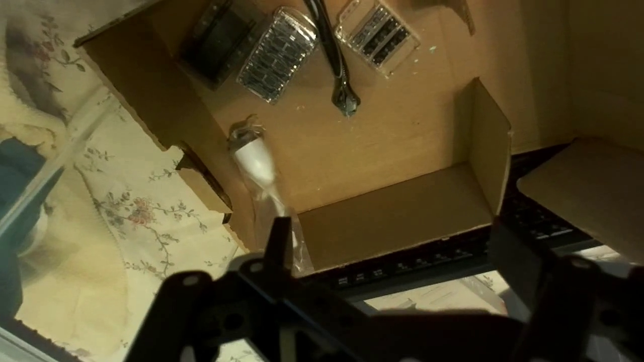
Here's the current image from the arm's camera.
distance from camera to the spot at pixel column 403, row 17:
33.6 cm.
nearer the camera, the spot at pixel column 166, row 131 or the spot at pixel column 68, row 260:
The spot at pixel column 166, row 131.
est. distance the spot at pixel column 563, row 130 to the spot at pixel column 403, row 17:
21.0 cm.
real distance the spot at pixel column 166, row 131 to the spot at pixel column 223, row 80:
8.1 cm.
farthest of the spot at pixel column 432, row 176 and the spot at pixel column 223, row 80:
The spot at pixel column 432, row 176.
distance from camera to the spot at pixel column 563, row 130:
39.0 cm.
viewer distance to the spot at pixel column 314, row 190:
45.3 cm.
